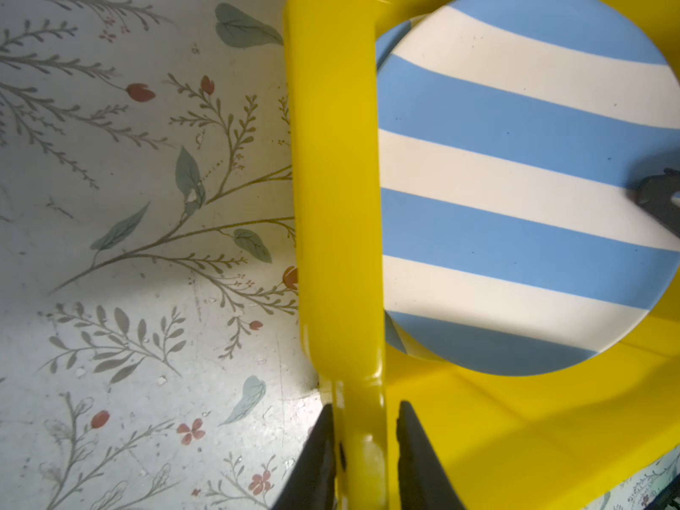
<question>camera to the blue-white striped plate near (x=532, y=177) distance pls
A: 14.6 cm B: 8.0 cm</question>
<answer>A</answer>
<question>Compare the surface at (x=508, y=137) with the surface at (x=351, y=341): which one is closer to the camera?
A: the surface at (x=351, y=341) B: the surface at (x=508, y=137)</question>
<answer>A</answer>
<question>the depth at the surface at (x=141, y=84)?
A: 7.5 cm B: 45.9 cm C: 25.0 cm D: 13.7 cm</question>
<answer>D</answer>
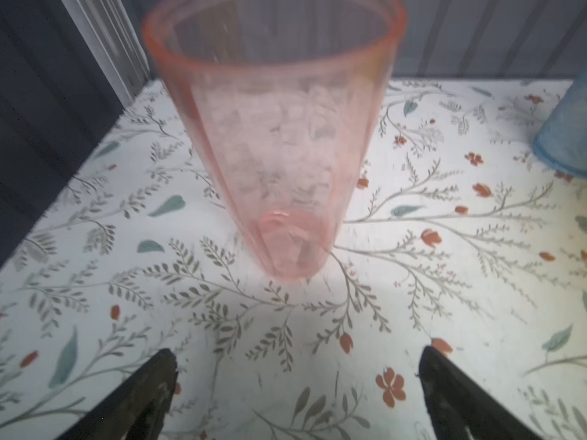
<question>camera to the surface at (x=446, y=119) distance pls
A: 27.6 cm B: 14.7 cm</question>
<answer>A</answer>
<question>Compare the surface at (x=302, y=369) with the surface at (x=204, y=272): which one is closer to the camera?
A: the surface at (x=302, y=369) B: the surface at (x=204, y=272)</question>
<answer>A</answer>
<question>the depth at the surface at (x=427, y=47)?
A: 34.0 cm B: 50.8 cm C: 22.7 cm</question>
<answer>A</answer>
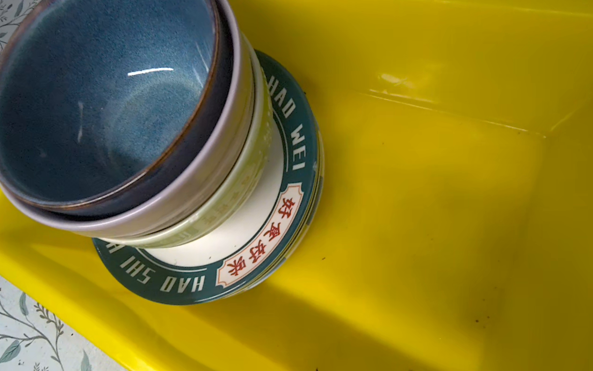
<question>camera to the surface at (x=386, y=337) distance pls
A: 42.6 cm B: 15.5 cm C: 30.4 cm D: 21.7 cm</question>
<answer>D</answer>
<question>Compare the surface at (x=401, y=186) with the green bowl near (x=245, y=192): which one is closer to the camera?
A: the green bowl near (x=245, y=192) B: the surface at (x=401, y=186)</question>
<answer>A</answer>
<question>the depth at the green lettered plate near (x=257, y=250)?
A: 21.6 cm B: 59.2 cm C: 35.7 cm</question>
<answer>A</answer>
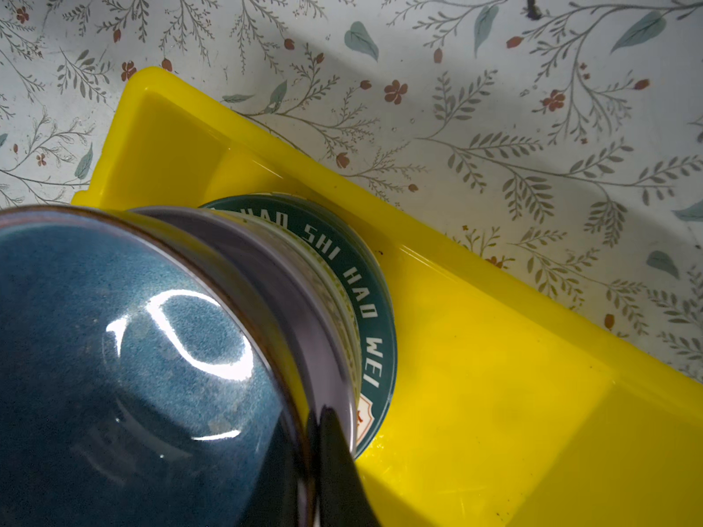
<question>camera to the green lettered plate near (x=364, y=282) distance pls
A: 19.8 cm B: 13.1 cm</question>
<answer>A</answer>
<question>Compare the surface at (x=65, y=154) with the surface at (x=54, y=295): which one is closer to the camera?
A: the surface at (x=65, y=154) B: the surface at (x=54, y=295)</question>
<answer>B</answer>
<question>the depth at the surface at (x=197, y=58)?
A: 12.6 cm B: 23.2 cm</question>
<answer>B</answer>
